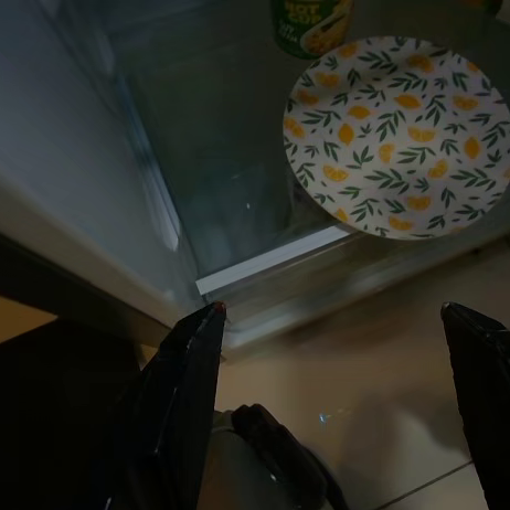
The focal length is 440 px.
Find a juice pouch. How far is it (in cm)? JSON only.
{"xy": [309, 27], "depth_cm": 23.7}
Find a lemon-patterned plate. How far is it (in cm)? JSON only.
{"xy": [401, 142], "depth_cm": 24.8}
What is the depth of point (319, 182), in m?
0.239
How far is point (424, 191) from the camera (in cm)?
24.2
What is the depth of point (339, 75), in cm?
25.7
